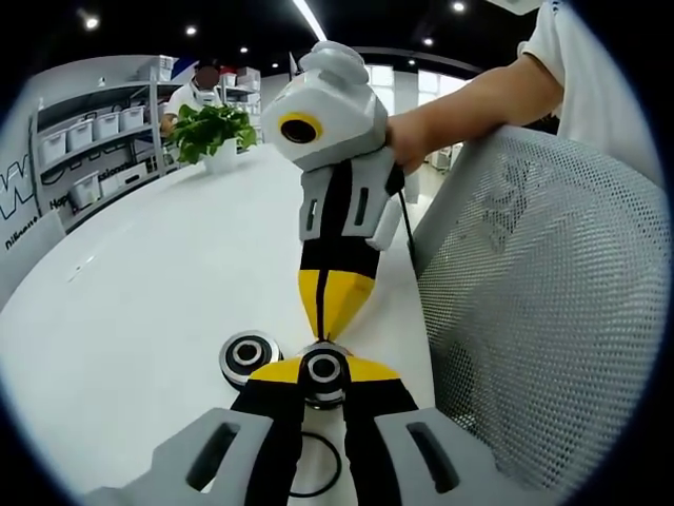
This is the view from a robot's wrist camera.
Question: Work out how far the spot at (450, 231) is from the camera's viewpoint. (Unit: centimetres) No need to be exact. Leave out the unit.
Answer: 22

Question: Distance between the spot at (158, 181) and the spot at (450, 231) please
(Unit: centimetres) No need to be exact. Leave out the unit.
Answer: 130

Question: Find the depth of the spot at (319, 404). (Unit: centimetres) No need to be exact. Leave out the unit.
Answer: 11

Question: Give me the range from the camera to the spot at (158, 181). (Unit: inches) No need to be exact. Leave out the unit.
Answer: 34

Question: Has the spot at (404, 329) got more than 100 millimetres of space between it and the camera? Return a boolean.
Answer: True

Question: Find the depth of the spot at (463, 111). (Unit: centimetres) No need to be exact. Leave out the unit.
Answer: 16

